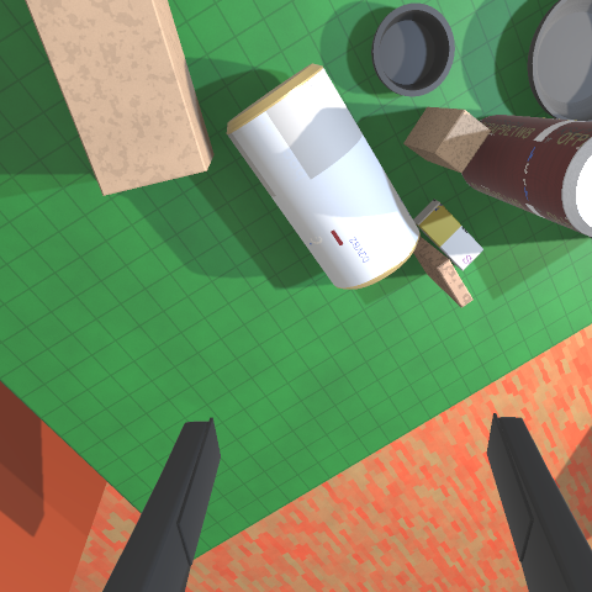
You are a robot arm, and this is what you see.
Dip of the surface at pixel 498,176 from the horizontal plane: 90°
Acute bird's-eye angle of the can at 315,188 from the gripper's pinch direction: 59°
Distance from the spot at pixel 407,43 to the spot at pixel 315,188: 12.1 centimeters
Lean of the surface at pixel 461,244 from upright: 90°
